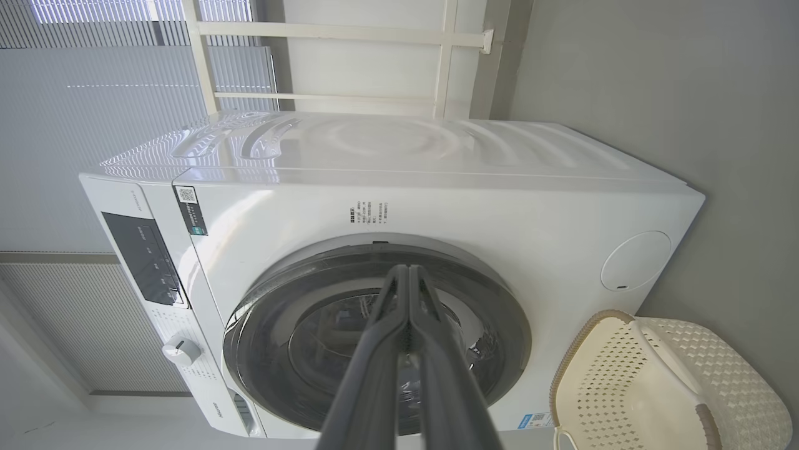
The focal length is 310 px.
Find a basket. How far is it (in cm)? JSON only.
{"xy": [637, 395], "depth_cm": 49.9}
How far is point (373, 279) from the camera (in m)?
0.373
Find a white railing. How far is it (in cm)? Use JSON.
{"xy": [442, 38], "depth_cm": 89.4}
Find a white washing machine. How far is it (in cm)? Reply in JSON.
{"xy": [264, 210], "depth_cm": 35.5}
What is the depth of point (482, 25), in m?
0.947
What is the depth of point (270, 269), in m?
0.385
